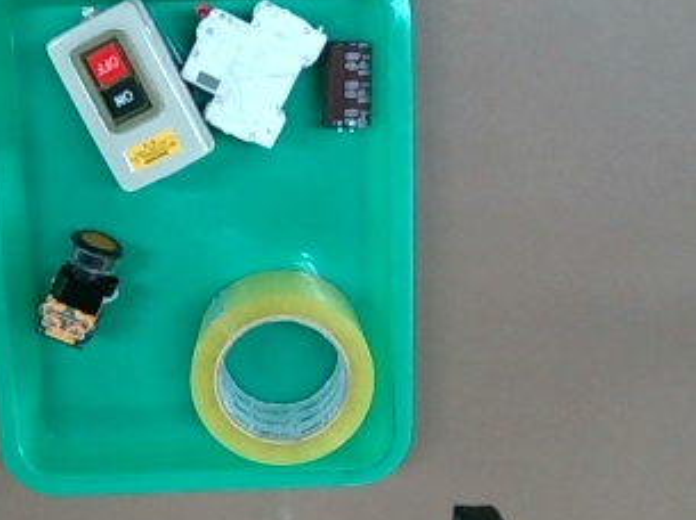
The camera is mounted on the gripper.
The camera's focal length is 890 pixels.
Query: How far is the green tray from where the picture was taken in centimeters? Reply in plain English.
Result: The distance between the lens and the green tray is 58.8 cm.
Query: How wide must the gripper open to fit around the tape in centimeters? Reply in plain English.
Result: A gripper closing on the tape needs an opening of about 10.8 cm.
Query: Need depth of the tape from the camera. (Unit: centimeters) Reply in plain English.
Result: From where the picture was taken, the tape is about 54.8 cm away.
